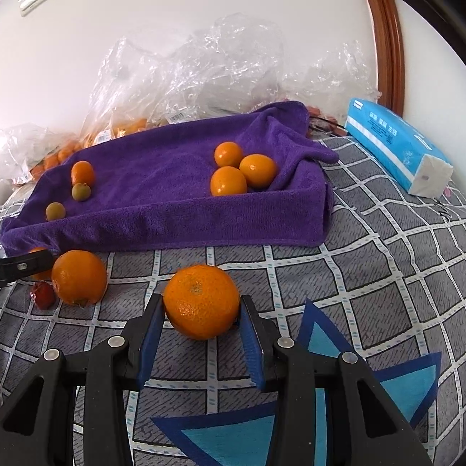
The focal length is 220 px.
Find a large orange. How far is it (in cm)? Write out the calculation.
Pixel: (201, 298)
Edges: (166, 312), (238, 290)
Span in pixels = √((238 − 166)² + (312 − 290)²) = 75 px
Real span ≈ 3.9 cm
Depth = focal length × real span / span in pixels = 220 × 3.9 / 75 = 11.4 cm
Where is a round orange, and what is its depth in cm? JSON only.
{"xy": [78, 272], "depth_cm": 13.1}
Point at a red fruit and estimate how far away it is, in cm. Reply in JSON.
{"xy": [42, 293], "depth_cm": 14.6}
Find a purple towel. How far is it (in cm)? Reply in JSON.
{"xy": [163, 162], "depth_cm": 27.0}
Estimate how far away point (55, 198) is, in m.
0.26
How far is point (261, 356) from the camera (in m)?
0.07
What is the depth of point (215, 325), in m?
0.10
